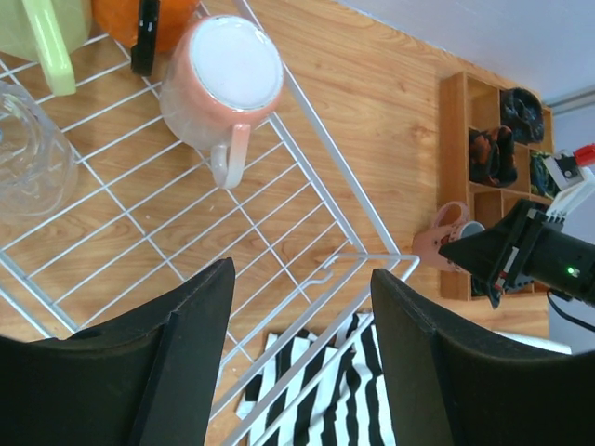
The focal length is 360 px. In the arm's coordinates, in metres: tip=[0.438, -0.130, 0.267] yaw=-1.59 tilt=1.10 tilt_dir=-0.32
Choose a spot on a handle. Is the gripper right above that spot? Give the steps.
Handle: pixel (52, 51)
Going straight down, the gripper lands at: (179, 273)
Offset right in the image ≈ -0.112 m
Offset up in the image ≈ 0.137 m
Image right, in the arm's axes = (cos(yaw), sin(yaw)) = (cos(-1.59), sin(-1.59)) = (-0.019, -1.000)
Image up, in the arm's axes = (-sin(yaw), cos(yaw)) = (1.000, -0.019)
Move = offset right * image right + offset up * image up = -0.112 * (-0.019, -1.000) + 0.137 * (1.000, -0.019) = (0.139, 0.109) m
New position = tip + move = (0.438, -0.130) + (0.139, 0.109) = (0.577, -0.021) m
Length of the move = sqrt(0.139^2 + 0.109^2) = 0.177 m
Lined up (within 0.02 m)? 0.177 >= 0.02, so no
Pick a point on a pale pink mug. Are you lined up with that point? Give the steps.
Pale pink mug: pixel (221, 87)
Going straight down, the gripper lands at: (179, 273)
Offset right in the image ≈ -0.008 m (measured parallel to the ground, though from here the point appears right of the landing spot)
Offset up in the image ≈ 0.130 m
Image right, in the arm's axes = (cos(yaw), sin(yaw)) = (cos(-1.59), sin(-1.59)) = (-0.019, -1.000)
Image up, in the arm's axes = (-sin(yaw), cos(yaw)) = (1.000, -0.019)
Move = offset right * image right + offset up * image up = -0.008 * (-0.019, -1.000) + 0.130 * (1.000, -0.019) = (0.130, 0.006) m
New position = tip + move = (0.438, -0.130) + (0.130, 0.006) = (0.568, -0.124) m
Length of the move = sqrt(0.130^2 + 0.006^2) = 0.130 m
Lined up (within 0.02 m)? 0.130 >= 0.02, so no
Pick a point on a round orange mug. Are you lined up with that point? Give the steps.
Round orange mug: pixel (116, 16)
Going straight down, the gripper lands at: (179, 273)
Offset right in the image ≈ -0.079 m
Offset up in the image ≈ 0.196 m
Image right, in the arm's axes = (cos(yaw), sin(yaw)) = (cos(-1.59), sin(-1.59)) = (-0.019, -1.000)
Image up, in the arm's axes = (-sin(yaw), cos(yaw)) = (1.000, -0.019)
Move = offset right * image right + offset up * image up = -0.079 * (-0.019, -1.000) + 0.196 * (1.000, -0.019) = (0.198, 0.075) m
New position = tip + move = (0.438, -0.130) + (0.198, 0.075) = (0.636, -0.055) m
Length of the move = sqrt(0.198^2 + 0.075^2) = 0.212 m
Lined up (within 0.02 m)? 0.212 >= 0.02, so no
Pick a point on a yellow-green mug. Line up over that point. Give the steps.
Yellow-green mug: pixel (40, 30)
Going straight down, the gripper lands at: (179, 273)
Offset right in the image ≈ -0.118 m
Offset up in the image ≈ 0.144 m
Image right, in the arm's axes = (cos(yaw), sin(yaw)) = (cos(-1.59), sin(-1.59)) = (-0.019, -1.000)
Image up, in the arm's axes = (-sin(yaw), cos(yaw)) = (1.000, -0.019)
Move = offset right * image right + offset up * image up = -0.118 * (-0.019, -1.000) + 0.144 * (1.000, -0.019) = (0.146, 0.115) m
New position = tip + move = (0.438, -0.130) + (0.146, 0.115) = (0.584, -0.015) m
Length of the move = sqrt(0.146^2 + 0.115^2) = 0.186 m
Already lined up (within 0.02 m)? 0.186 >= 0.02, so no
